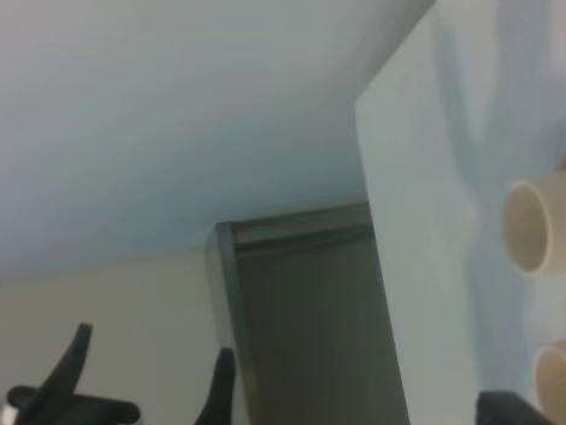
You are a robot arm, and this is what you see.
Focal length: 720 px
Measured point to point, the surface at 409,105 and the surface at 78,119 are 31.0 cm apart.
The surface at 140,281 lies at roughly 135.1 cm from the camera.
The distance of the surface at 140,281 from the surface at 484,418 is about 128.0 cm.
Measured in 3D, the distance from the surface at 129,38 to the surface at 277,34 is 12.4 cm.
From the viewpoint of this photo, the surface at 409,105 is 68.0 cm away.
Measured from the camera, the surface at 484,418 is 11.0 cm away.
Comparing how far the surface at 157,259 and the surface at 78,119 are from the camera, the farther is the surface at 157,259.
The camera is separated from the surface at 129,38 by 56.1 cm.
